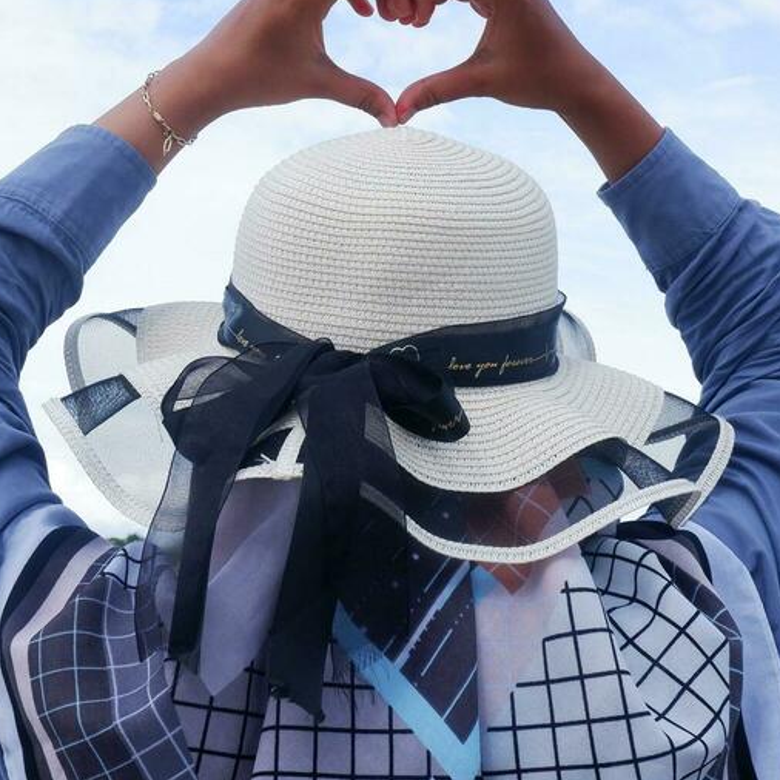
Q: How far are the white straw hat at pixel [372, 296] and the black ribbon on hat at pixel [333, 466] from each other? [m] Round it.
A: 0.13
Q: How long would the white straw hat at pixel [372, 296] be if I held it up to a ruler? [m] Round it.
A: 0.38
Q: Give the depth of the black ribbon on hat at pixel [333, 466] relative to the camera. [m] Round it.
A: 1.03
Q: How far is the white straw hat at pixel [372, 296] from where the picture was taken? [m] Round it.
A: 1.12
